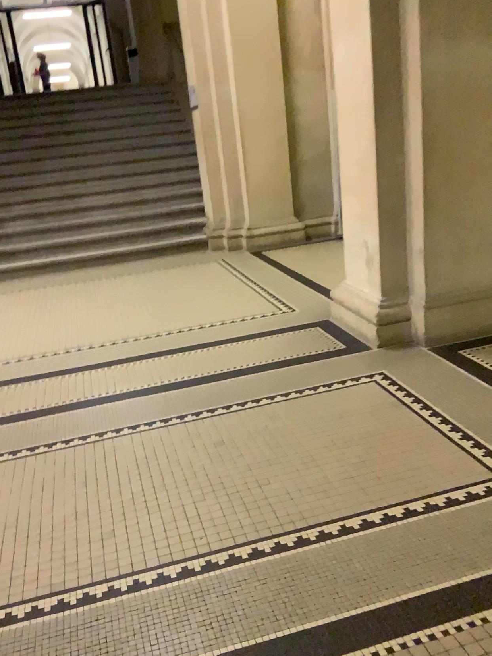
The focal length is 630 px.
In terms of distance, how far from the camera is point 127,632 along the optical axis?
1823 millimetres

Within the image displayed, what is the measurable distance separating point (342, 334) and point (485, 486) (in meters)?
1.80

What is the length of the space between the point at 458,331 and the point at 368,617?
2.30m

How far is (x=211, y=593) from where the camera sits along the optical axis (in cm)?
194

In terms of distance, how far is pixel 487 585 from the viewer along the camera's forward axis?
72.5 inches

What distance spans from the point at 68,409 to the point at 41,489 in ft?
2.63

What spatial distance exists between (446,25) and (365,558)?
270 cm

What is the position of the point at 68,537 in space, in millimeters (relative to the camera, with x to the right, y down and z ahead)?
(-644, 758, 2288)

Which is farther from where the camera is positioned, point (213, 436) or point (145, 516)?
point (213, 436)

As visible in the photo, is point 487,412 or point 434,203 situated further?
point 434,203

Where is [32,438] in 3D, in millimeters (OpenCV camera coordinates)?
(-1047, 545, 3098)

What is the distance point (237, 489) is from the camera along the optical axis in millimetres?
2495

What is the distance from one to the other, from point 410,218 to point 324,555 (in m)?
2.14

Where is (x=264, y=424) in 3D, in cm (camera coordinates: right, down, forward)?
(9, 46, 301)

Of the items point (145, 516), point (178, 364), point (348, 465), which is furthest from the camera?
point (178, 364)

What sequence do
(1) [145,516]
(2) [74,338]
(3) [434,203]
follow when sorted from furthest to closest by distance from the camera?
(2) [74,338]
(3) [434,203]
(1) [145,516]

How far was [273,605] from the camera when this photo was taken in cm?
186

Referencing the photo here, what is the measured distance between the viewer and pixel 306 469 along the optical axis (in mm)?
2586

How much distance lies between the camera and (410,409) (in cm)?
297

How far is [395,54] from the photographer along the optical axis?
3.43 metres

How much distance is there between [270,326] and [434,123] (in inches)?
65.8

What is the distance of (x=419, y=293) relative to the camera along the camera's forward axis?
3649 millimetres

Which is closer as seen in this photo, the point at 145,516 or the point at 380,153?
the point at 145,516
